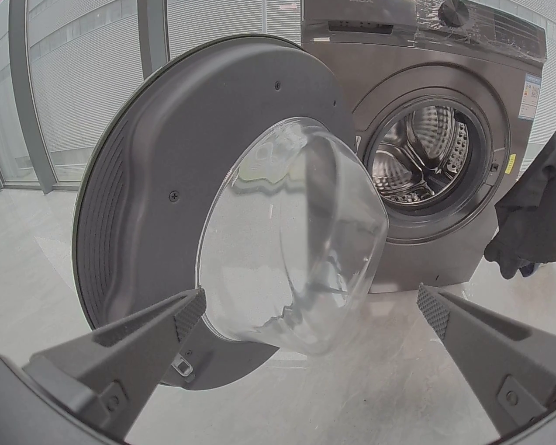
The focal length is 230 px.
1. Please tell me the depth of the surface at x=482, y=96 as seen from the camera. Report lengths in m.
0.31
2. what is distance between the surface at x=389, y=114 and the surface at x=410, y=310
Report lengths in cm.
60
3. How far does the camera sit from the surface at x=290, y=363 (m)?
0.58
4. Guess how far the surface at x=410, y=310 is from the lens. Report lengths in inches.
25
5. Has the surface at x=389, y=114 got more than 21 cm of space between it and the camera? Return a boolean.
True
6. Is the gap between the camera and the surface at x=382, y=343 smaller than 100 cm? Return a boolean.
True
